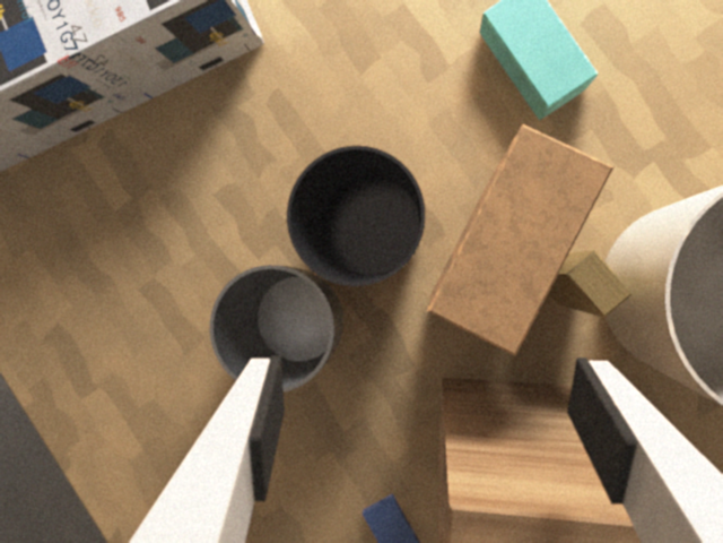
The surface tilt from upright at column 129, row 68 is 0°.
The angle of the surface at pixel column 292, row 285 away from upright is 90°.
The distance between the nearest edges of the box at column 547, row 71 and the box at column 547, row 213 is 38 millimetres.
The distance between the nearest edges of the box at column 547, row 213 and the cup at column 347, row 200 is 14 millimetres.
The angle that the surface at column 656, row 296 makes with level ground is 88°.
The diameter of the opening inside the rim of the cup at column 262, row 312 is 52 millimetres.
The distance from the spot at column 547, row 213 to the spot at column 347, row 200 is 144 millimetres.
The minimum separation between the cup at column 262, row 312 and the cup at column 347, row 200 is 4 millimetres.
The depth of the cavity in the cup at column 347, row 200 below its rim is 60 millimetres.
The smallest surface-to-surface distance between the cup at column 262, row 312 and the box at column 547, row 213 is 42 millimetres.
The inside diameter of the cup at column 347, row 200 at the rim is 55 millimetres.
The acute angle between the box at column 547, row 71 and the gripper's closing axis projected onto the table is 57°.
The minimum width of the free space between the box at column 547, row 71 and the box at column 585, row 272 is 68 millimetres.
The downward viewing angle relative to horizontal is 83°.
